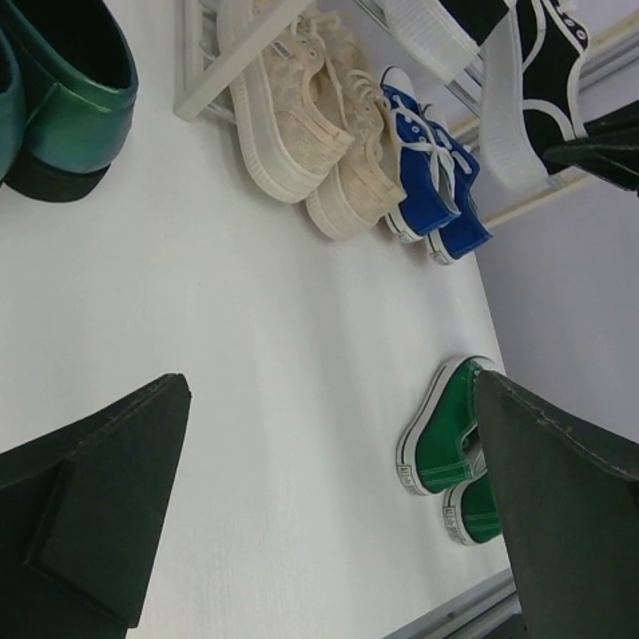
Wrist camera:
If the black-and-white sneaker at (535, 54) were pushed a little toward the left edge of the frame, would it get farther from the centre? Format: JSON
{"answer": "no"}
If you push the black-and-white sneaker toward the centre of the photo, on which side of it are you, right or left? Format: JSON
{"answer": "right"}
